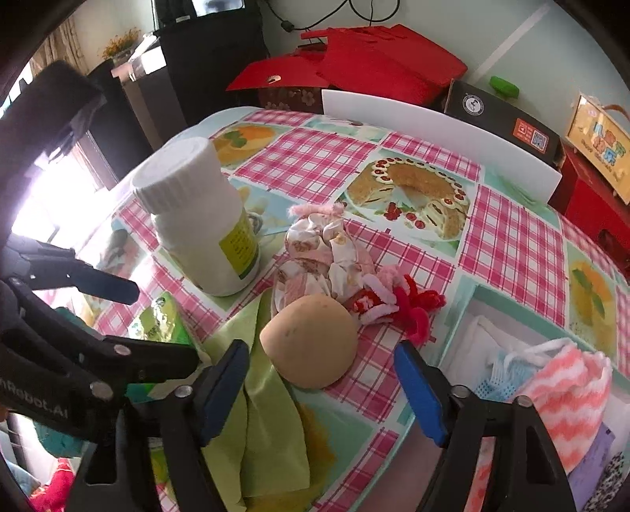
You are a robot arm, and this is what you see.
### How much distance separates the camera from the spot at pixel (461,152)?
about 266 mm

### In this image, is the spot at pixel (327,167) over 170 mm away from the camera? Write 1 for yes and 0 for no.
1

### How far does the camera sit from the spot at pixel (186,108)?
about 440 mm

### Please estimate how far the spot at pixel (461,152) lies from the spot at pixel (226,128).
about 366 mm

